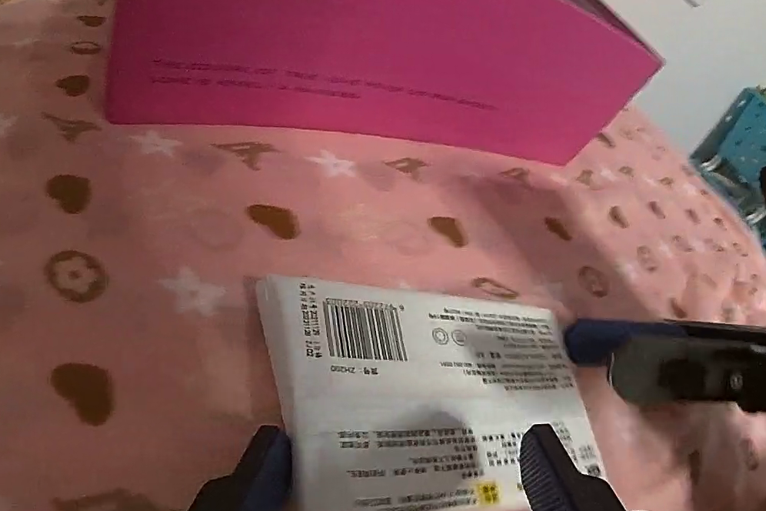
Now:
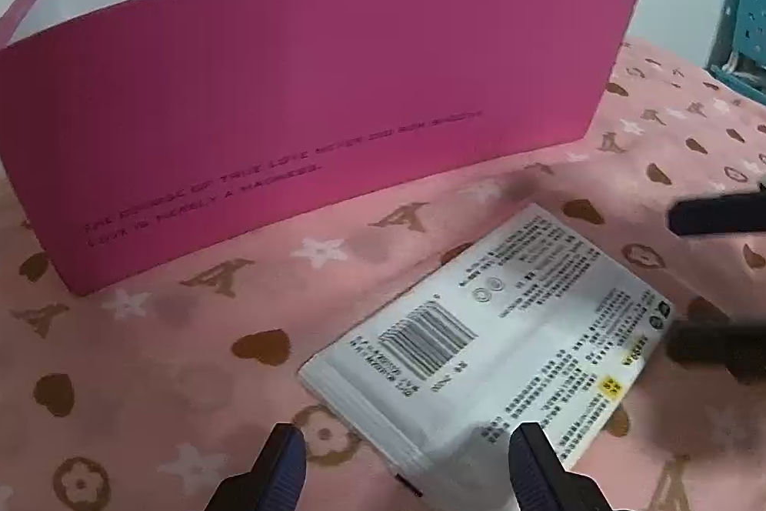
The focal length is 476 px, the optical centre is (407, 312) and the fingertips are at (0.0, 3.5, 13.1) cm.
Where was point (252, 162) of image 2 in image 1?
[312, 70]
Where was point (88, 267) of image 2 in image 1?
[137, 99]
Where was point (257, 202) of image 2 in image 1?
[299, 105]
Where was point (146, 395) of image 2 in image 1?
[159, 219]
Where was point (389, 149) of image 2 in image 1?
[417, 108]
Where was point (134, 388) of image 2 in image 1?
[150, 210]
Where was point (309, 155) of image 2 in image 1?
[358, 84]
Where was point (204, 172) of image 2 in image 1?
[272, 60]
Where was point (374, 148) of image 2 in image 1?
[407, 101]
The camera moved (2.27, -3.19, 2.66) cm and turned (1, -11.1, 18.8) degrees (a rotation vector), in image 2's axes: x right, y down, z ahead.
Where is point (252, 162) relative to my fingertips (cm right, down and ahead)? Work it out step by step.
Match in image 1: (312, 70)
Lens distortion: too large to triangulate
Estimated depth ≈ 16.4 cm
Right of the camera ≈ -5.8 cm
Down from the camera ≈ -5.6 cm
Offset = (right, down, depth) - fingertips = (-5.8, -5.6, 16.4) - (0.0, 3.5, 13.1) = (-5.8, -9.1, 3.3) cm
Between the fingers? no
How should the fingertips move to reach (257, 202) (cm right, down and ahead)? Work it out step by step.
Match in image 1: (299, 105)
Lens distortion: too large to triangulate
Estimated depth ≈ 17.9 cm
Right of the camera ≈ -6.0 cm
Down from the camera ≈ -4.4 cm
Offset = (right, down, depth) - fingertips = (-6.0, -4.4, 17.9) - (0.0, 3.5, 13.1) = (-6.0, -7.9, 4.8) cm
Between the fingers? no
